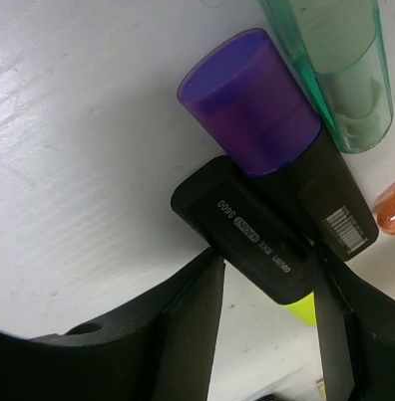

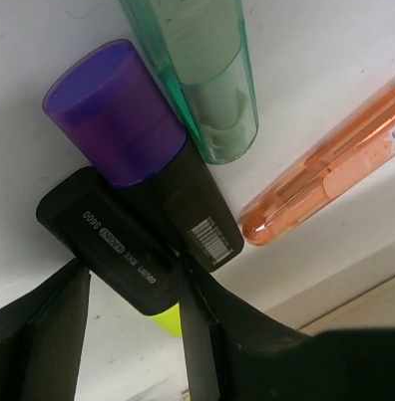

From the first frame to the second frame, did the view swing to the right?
Yes.
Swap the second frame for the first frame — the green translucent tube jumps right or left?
Right.
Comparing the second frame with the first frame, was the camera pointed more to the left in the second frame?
No.
